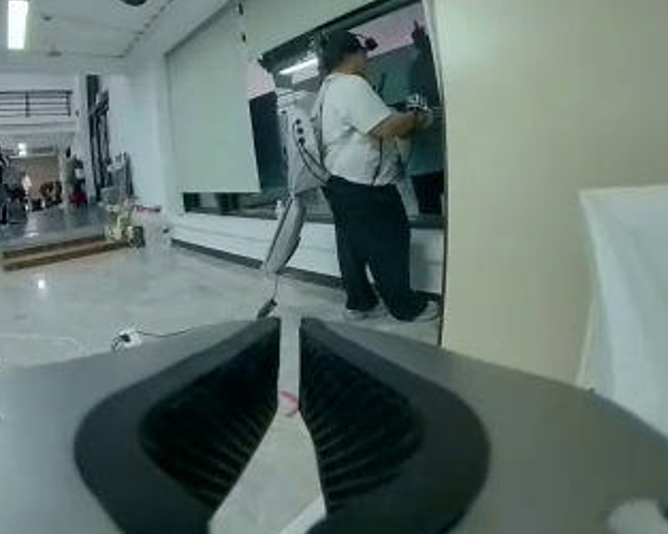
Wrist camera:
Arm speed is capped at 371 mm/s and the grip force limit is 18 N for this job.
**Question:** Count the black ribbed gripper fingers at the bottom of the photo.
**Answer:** Two

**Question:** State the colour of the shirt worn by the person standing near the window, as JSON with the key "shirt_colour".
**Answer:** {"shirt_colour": "white"}

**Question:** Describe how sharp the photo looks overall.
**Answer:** Somewhat soft and blurry

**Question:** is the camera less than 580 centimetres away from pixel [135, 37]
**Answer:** yes

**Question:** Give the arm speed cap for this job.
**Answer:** 371 mm/s

